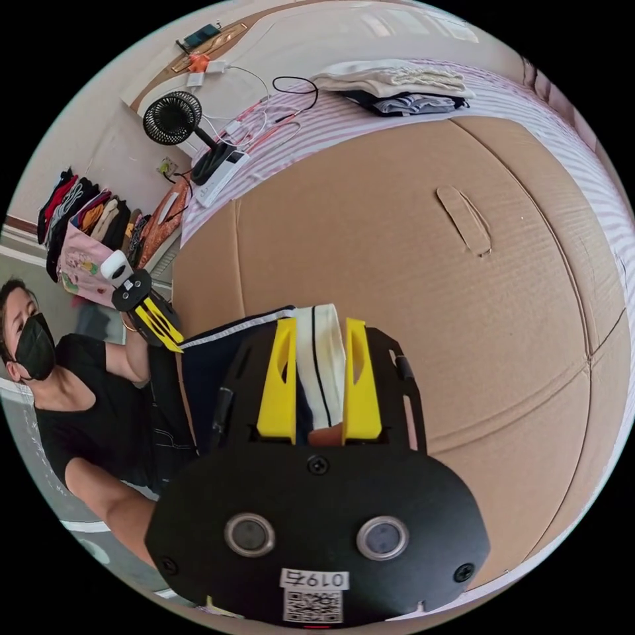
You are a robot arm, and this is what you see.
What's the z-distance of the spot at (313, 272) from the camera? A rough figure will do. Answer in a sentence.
The range from the camera to the spot at (313, 272) is 46 cm.
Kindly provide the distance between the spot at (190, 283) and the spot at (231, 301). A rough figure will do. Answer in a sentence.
The straight-line distance between the spot at (190, 283) and the spot at (231, 301) is 31 cm.
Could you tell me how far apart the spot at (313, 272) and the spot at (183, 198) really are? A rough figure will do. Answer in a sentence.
In the real scene, the spot at (313, 272) and the spot at (183, 198) are separated by 145 cm, point to point.
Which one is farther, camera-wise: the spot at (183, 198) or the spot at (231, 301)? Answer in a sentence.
Seen from the camera, of the spot at (183, 198) and the spot at (231, 301) the further one is the spot at (183, 198).
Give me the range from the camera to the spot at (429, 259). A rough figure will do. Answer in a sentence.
The photo places the spot at (429, 259) at a depth of 37 cm.
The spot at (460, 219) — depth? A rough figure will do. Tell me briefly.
The spot at (460, 219) sits 34 cm from the camera.
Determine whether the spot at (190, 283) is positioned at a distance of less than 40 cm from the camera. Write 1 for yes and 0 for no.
0
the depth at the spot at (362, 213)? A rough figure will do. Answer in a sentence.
The range from the camera to the spot at (362, 213) is 43 cm.
